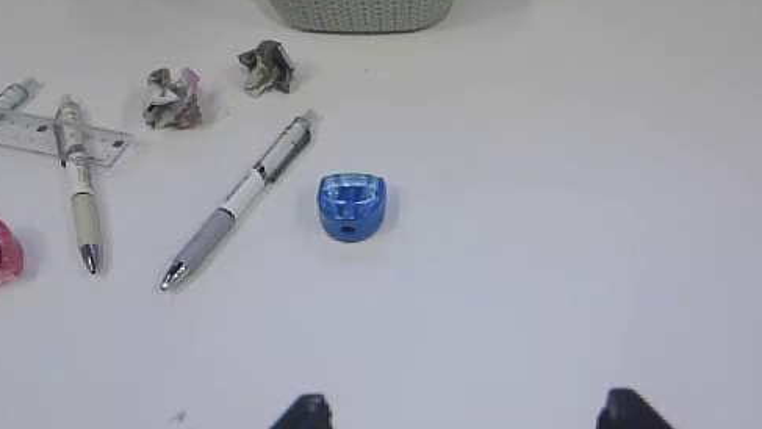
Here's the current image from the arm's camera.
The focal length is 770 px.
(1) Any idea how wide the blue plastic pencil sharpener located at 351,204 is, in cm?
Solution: 4
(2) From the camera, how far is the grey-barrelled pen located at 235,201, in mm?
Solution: 430
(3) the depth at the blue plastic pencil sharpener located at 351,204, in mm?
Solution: 417
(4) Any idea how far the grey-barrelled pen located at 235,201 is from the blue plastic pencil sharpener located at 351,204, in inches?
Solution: 3
